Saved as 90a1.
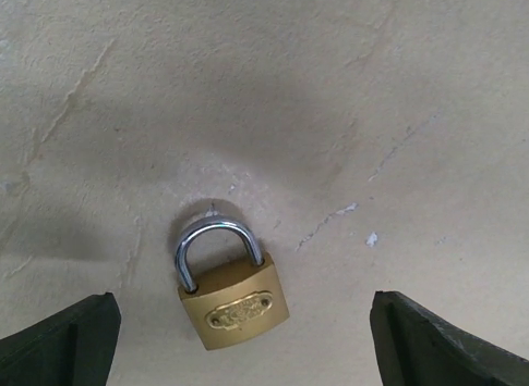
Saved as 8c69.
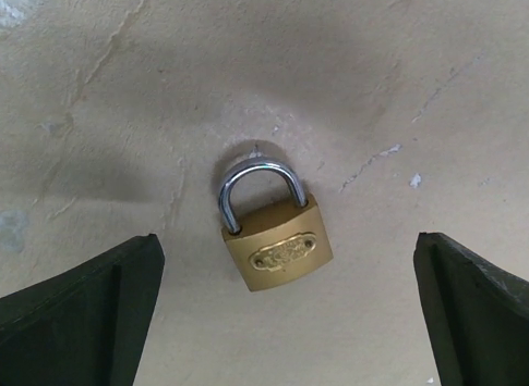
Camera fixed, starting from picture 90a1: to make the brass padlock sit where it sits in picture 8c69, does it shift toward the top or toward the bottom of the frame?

toward the top

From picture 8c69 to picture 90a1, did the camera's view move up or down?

up

